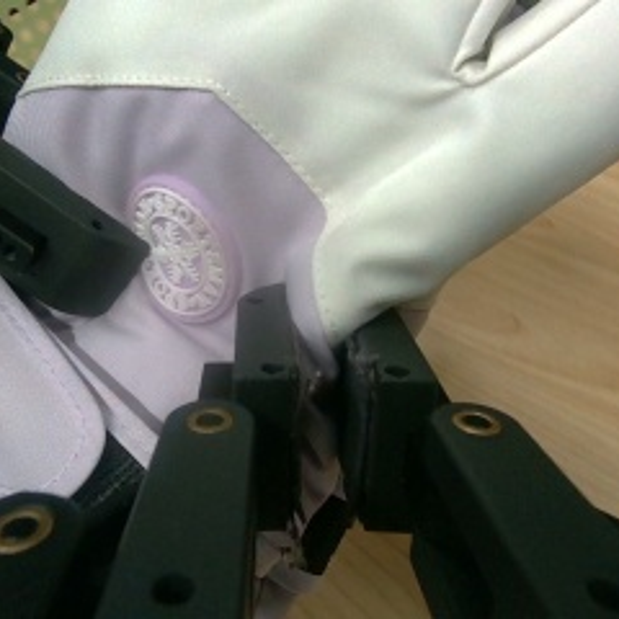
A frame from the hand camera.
Give the true size of the round embroidered badge along its longest axis. (Unit: centimetres) Return JSON.
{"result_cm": 2.5}
Find the depth of the round embroidered badge. (Unit: centimetres) Return JSON.
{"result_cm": 10.3}
